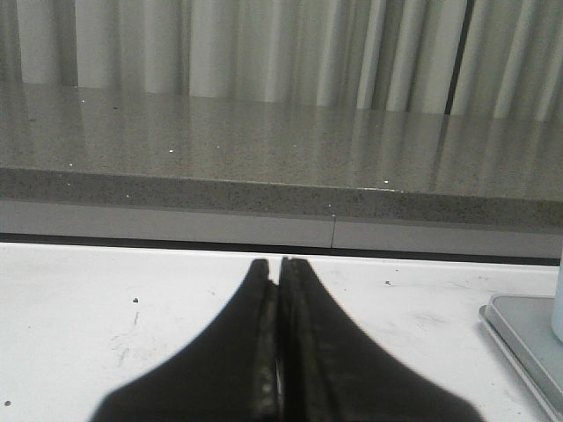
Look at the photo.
point 539,44 observed depth:
109.3 centimeters.
point 200,286 camera distance:
47.2 centimeters.
camera-to-point 67,68 distance:
105.2 centimeters.
